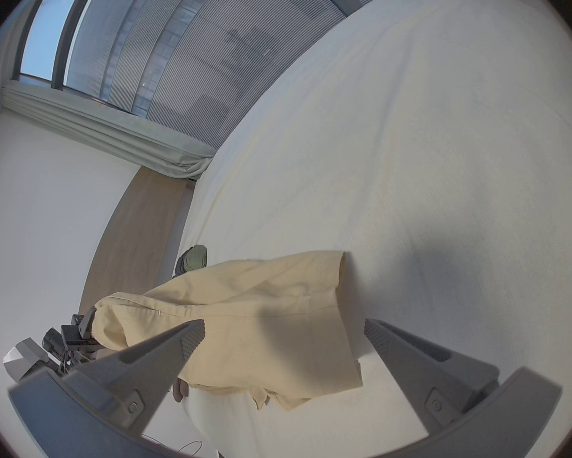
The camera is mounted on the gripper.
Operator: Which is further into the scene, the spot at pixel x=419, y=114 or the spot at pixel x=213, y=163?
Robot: The spot at pixel x=213, y=163.
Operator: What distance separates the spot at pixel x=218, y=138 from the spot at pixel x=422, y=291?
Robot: 56.4 inches.
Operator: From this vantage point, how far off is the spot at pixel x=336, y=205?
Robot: 7.9 inches.
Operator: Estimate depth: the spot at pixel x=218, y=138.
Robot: 46.2 inches.
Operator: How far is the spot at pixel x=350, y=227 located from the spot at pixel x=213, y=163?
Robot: 43.5 inches.
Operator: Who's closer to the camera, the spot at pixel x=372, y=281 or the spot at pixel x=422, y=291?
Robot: The spot at pixel x=422, y=291.
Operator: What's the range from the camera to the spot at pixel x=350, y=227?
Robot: 7.0 inches.
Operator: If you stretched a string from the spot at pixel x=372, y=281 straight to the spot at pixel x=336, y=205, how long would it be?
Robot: 3.8 inches.
